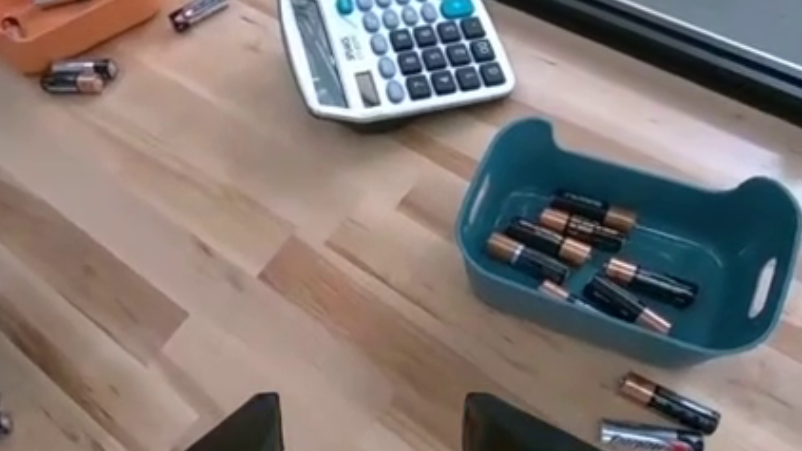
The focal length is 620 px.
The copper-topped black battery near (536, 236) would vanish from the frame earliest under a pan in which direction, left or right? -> left
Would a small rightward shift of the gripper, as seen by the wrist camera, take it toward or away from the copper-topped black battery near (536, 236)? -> toward
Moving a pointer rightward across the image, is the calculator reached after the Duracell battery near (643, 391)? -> no
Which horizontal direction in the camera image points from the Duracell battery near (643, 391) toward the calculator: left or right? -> left
